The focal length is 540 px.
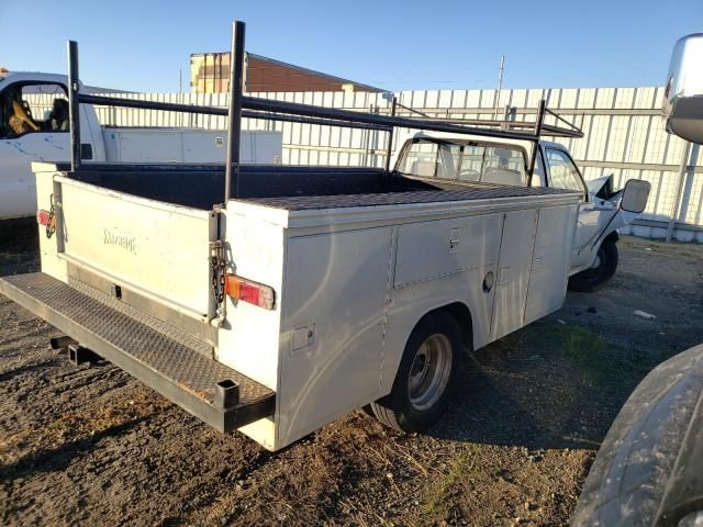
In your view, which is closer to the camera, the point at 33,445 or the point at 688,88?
the point at 688,88

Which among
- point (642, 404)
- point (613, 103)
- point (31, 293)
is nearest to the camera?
point (642, 404)

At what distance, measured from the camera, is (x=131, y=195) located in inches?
117

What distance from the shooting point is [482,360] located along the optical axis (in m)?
4.84

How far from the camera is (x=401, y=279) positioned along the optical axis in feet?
9.52

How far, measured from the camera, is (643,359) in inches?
203

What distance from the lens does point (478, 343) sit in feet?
12.6

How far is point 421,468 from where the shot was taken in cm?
319

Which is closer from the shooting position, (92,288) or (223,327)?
(223,327)

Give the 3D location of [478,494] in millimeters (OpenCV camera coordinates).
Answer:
(706, 1287, 3004)

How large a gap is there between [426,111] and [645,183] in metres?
9.48

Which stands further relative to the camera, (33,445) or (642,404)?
(33,445)

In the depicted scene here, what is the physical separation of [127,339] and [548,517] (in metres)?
2.41

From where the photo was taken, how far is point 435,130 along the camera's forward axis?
3.66 metres

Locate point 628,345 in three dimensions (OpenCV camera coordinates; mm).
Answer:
(2850, 841, 5547)

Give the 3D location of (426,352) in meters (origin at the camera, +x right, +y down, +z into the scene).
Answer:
(0.50, 0.60, 3.59)

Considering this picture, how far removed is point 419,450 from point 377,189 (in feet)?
10.1

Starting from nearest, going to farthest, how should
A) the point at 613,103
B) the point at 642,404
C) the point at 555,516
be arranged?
1. the point at 642,404
2. the point at 555,516
3. the point at 613,103

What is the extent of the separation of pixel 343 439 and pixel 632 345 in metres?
3.65

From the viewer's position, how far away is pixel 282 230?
2.22 meters

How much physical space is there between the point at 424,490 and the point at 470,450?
0.57 metres

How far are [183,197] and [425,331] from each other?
86.2 inches

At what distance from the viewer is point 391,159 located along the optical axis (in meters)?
6.12
